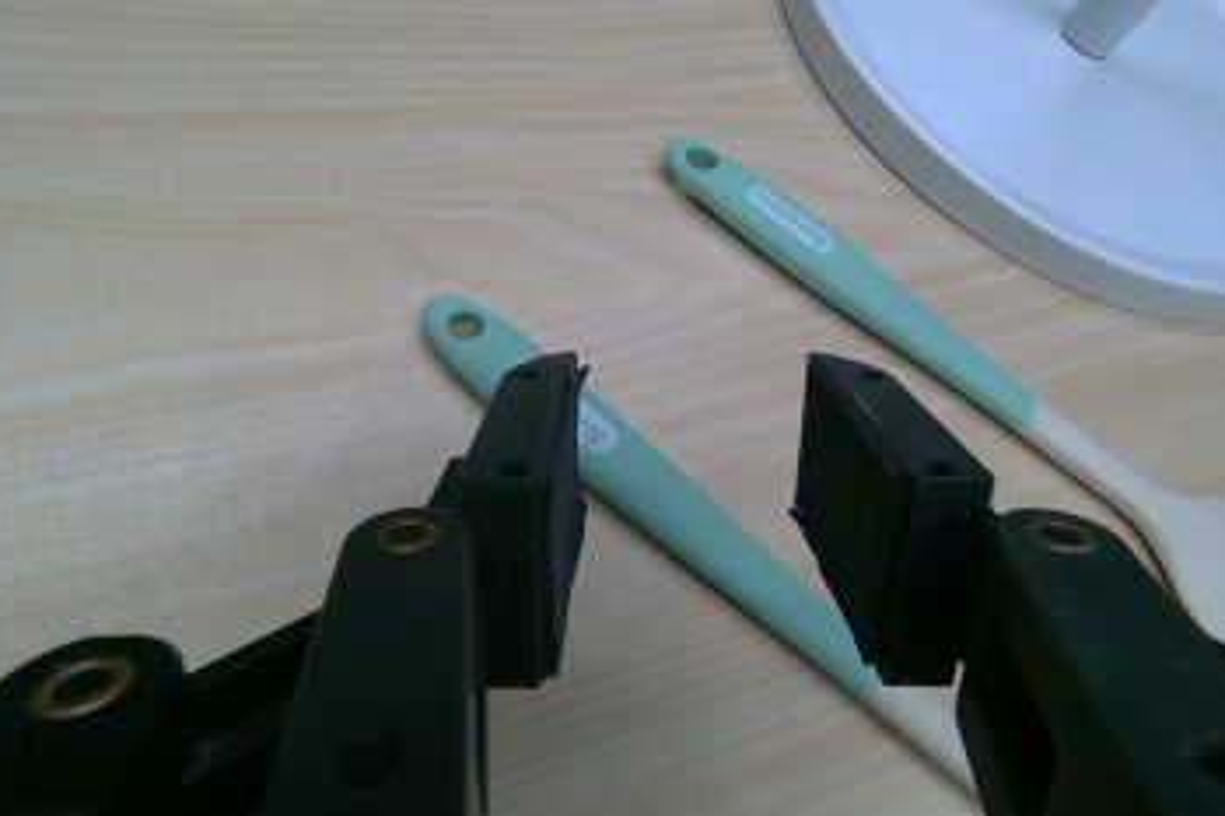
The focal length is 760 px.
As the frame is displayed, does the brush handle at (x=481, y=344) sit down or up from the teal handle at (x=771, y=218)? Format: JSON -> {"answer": "down"}
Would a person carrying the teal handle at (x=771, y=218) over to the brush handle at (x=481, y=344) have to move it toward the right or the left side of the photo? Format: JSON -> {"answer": "left"}
